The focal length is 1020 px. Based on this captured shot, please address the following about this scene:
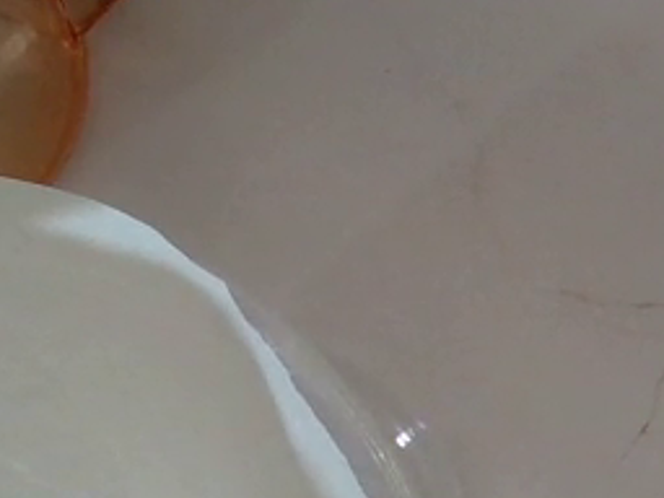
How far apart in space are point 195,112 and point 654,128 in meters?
0.133

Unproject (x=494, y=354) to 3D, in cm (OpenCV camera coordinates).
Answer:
(4.6, 3.0, 28.7)

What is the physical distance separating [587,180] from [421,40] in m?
0.064

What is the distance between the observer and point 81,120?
0.311 metres

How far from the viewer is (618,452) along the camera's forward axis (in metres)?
0.277

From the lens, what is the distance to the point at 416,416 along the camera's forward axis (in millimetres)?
285

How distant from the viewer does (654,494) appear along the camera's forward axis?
0.274m

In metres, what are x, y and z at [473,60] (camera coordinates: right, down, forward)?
(0.041, -0.054, 0.306)

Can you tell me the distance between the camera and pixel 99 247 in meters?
0.104

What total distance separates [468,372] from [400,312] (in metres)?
0.026

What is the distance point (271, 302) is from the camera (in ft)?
0.974

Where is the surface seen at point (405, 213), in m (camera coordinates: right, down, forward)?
(0.021, -0.009, 0.299)

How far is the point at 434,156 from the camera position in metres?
0.301

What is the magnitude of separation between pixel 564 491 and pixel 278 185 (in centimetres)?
12.0

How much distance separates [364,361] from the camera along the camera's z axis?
290 millimetres

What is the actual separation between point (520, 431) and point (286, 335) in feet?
0.235

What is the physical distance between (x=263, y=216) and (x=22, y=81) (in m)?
0.080

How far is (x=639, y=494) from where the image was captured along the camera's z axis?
0.274 m
